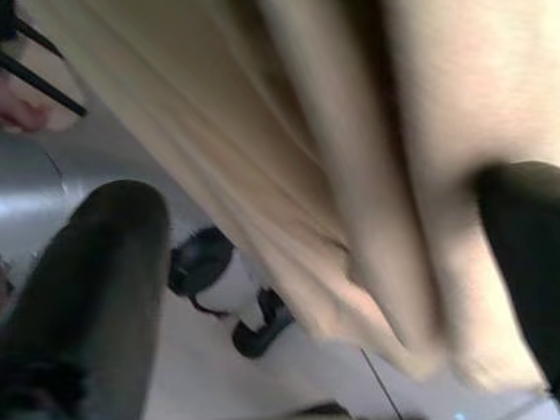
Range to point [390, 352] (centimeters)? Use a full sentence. The depth of point [390, 352] is 14.9 centimeters.
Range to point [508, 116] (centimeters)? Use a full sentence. The depth of point [508, 116] is 8.7 centimeters.
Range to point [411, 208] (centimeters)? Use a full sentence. The depth of point [411, 208] is 10.1 centimeters.
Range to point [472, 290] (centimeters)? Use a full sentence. The depth of point [472, 290] is 10.7 centimeters.
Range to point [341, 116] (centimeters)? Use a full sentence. The depth of point [341, 116] is 8.5 centimeters.
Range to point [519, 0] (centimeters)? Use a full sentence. The depth of point [519, 0] is 7.8 centimeters.
